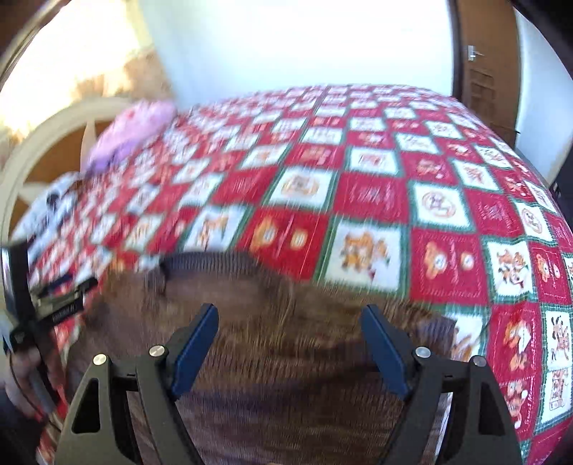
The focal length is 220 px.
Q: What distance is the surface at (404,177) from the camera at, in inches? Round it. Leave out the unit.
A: 11
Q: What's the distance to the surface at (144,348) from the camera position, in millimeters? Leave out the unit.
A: 177
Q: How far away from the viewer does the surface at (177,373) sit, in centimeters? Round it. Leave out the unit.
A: 6
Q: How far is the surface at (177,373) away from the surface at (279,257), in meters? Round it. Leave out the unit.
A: 0.18
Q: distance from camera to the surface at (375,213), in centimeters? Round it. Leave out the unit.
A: 25
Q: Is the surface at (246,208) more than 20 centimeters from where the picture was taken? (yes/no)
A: yes
